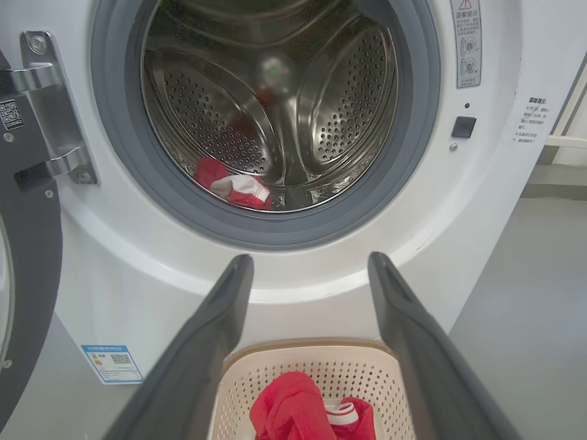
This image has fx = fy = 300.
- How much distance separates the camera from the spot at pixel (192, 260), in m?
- 0.387 metres.
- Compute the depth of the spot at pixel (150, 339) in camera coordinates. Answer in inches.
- 17.2 inches.
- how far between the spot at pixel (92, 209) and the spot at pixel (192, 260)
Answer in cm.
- 12.4 centimetres.
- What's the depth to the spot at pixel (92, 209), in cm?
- 34.1 centimetres.
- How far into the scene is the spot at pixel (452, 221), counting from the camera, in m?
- 0.354 metres.
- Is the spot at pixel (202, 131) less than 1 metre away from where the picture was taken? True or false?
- True.
